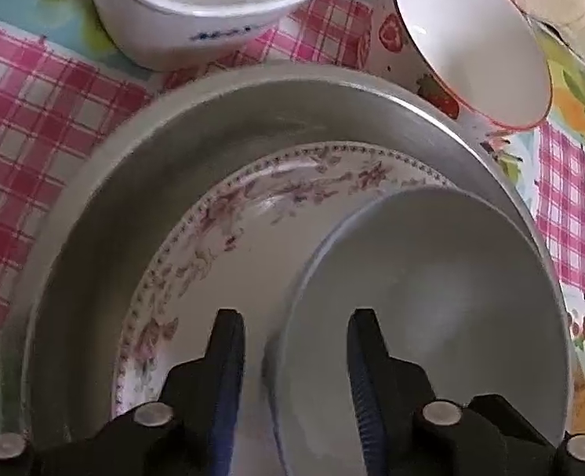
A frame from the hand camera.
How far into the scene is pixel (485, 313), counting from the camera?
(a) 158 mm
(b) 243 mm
(a)
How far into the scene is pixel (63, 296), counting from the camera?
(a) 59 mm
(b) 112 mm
(b)
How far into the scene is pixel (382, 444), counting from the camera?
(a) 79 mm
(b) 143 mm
(a)
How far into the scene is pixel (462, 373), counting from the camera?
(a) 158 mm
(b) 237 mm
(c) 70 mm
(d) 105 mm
(a)
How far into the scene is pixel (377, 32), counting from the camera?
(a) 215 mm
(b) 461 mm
(a)
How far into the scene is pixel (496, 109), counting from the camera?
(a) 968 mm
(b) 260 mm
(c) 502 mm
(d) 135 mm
(b)
